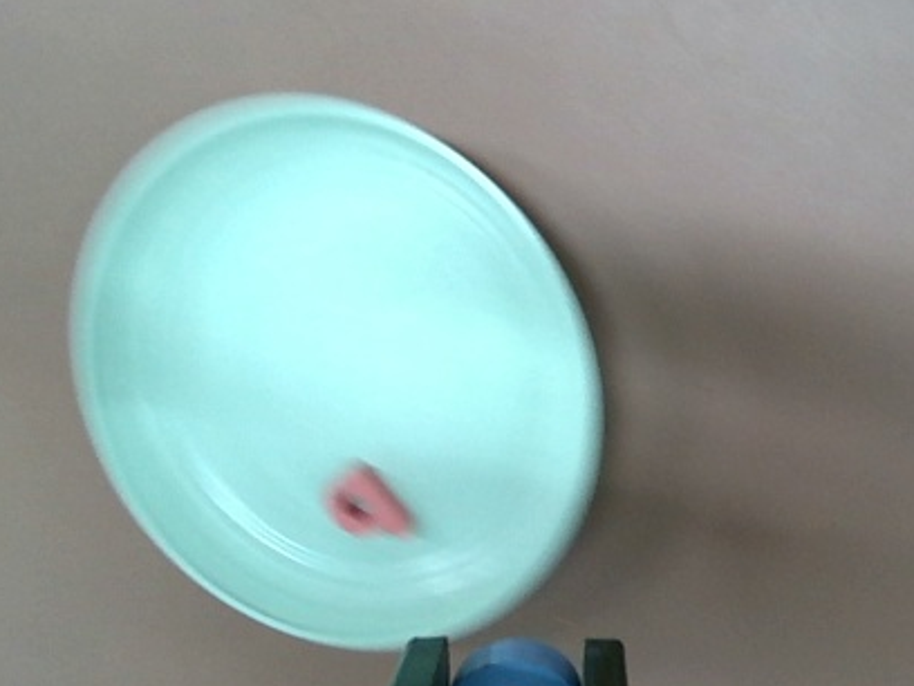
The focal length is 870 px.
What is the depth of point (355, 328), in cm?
31.5
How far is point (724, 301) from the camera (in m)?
0.288
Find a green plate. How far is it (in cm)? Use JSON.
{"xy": [314, 299], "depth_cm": 31.6}
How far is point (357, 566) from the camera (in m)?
0.333
